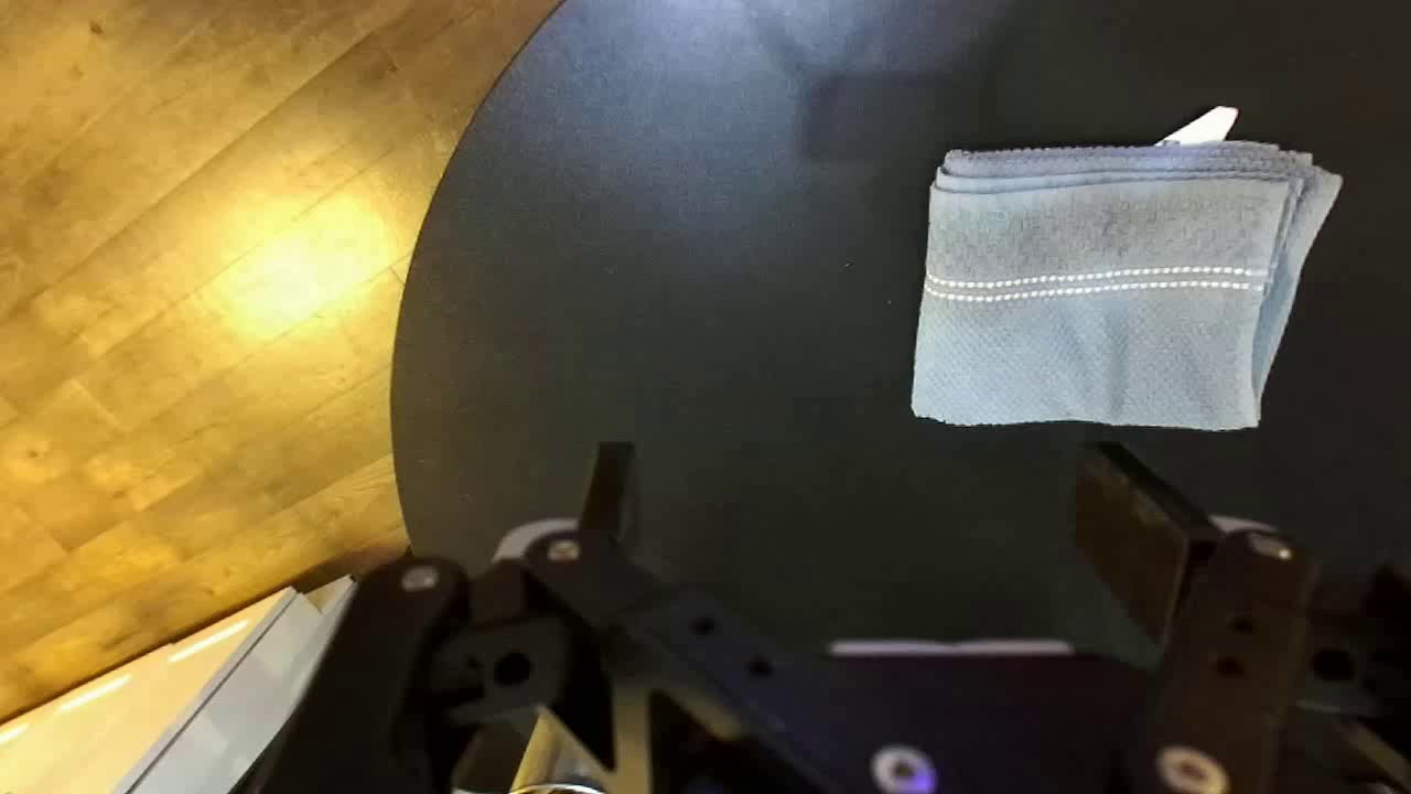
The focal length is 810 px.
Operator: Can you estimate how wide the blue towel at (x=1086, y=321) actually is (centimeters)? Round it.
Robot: 21
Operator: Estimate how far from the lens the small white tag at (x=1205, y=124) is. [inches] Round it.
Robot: 18
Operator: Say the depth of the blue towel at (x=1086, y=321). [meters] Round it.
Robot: 0.50
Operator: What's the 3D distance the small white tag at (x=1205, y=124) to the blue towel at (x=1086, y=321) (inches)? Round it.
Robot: 5
